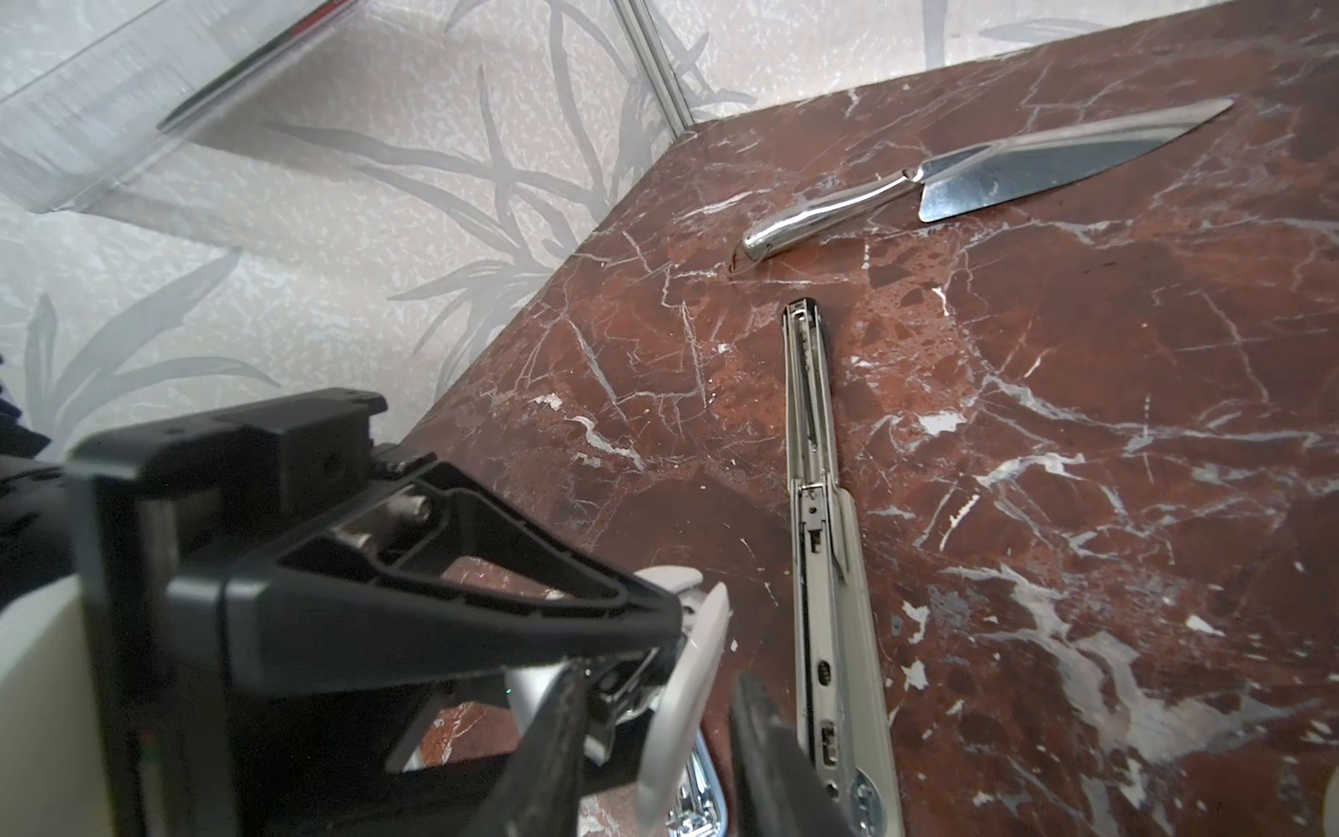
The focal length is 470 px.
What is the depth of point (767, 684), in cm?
22.7
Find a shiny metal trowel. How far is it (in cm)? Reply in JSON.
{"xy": [999, 173], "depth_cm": 32.0}
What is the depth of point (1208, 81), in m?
0.296
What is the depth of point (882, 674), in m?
0.206
